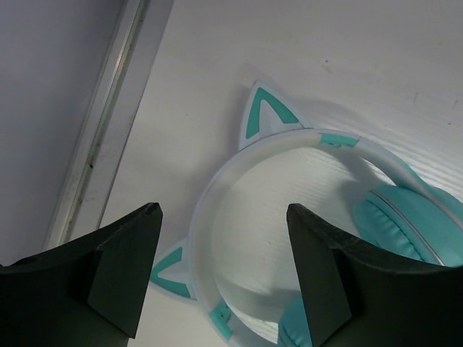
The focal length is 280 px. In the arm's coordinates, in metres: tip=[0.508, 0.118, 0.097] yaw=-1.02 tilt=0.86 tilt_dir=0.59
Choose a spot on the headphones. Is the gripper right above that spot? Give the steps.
Headphones: at (410, 218)
Spot straight below the gripper: (231, 194)
Error right in the image: about 0.108 m
Error up in the image: about -0.009 m
Image right, in the arm's axes = (cos(yaw), sin(yaw)) = (cos(-1.02), sin(-1.02)) = (0.523, -0.852)
Image up, in the arm's axes = (-sin(yaw), cos(yaw)) = (0.852, 0.523)
Move = error right * image right + error up * image up = 0.108 * (0.523, -0.852) + (-0.009) * (0.852, 0.523) = (0.049, -0.097) m
New position = tip + move = (0.508, 0.118) + (0.049, -0.097) = (0.557, 0.021) m
Distance to move = sqrt(0.049^2 + (-0.097)^2) = 0.109 m
Lined up (within 0.02 m)? 0.109 >= 0.02, so no
